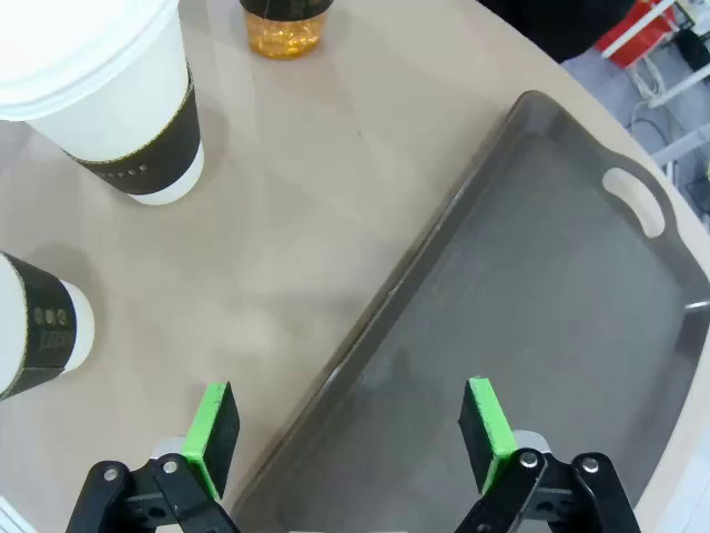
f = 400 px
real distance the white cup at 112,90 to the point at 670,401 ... 442 millimeters.
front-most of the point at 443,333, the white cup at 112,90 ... The white cup at 112,90.
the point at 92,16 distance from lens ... 83 millimeters.
